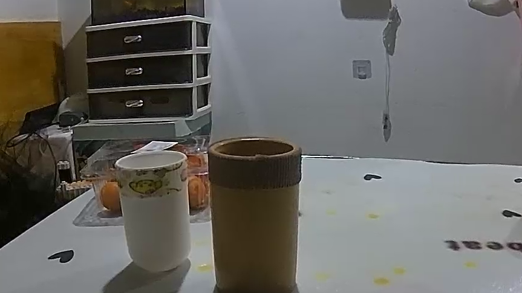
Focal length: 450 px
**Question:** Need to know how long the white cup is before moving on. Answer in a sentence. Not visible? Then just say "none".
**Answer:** Physically, the white cup is about 11.2 cm in length.

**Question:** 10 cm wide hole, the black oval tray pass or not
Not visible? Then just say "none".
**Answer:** none

